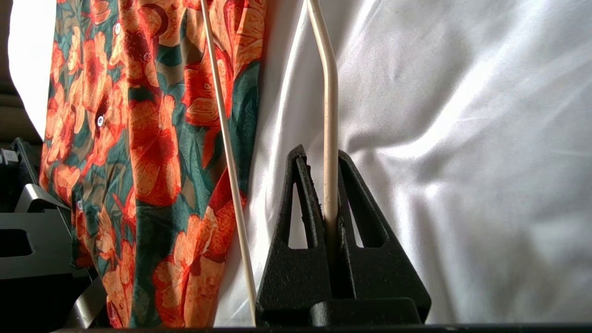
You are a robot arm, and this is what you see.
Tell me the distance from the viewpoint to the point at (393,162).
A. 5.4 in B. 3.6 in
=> A. 5.4 in
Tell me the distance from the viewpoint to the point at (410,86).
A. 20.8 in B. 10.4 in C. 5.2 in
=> C. 5.2 in
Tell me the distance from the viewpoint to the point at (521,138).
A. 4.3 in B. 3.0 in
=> A. 4.3 in
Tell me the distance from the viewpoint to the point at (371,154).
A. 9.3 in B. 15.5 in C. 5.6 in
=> C. 5.6 in
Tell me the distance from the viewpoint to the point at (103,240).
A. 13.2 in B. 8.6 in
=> A. 13.2 in
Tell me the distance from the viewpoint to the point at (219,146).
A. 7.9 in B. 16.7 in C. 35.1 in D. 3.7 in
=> A. 7.9 in
